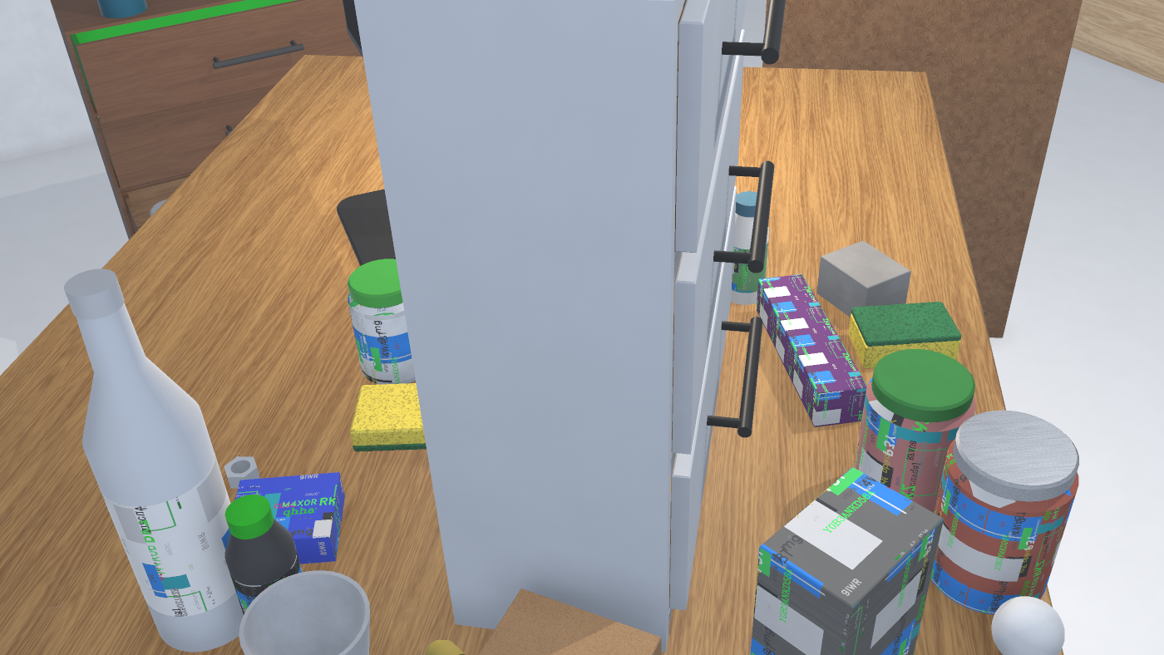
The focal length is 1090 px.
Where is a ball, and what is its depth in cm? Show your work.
Position in the image: (1028, 627)
Opposite edges: (992, 625), (1062, 625)
Apparent size = 1062 - 992 = 70 px
Real size ~ 4.5 cm
Depth = focal length * real size / apparent size = 1090 * 4.5 / 70 = 70.1 cm
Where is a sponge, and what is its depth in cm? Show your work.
Position in the image: (902, 330)
Opposite edges: (851, 338), (959, 331)
Apparent size = sqrt((959 - 851)**2 + (338 - 331)**2) = 108 px
Real size ~ 9.9 cm
Depth = focal length * real size / apparent size = 1090 * 9.9 / 108 = 99.9 cm
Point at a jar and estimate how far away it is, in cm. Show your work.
Position in the image: (1003, 508)
Opposite edges: (977, 611), (1026, 413)
Apparent size = sqrt((1026 - 977)**2 + (611 - 413)**2) = 204 px
Real size ~ 14.9 cm
Depth = focal length * real size / apparent size = 1090 * 14.9 / 204 = 79.6 cm
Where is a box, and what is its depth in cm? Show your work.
Position in the image: (861, 278)
Opposite edges: (817, 288), (903, 267)
Apparent size = sqrt((903 - 817)**2 + (288 - 267)**2) = 89 px
Real size ~ 9.0 cm
Depth = focal length * real size / apparent size = 1090 * 9.0 / 89 = 110.2 cm
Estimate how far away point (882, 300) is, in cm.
109.0
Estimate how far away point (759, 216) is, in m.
0.80
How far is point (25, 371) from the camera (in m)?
1.09
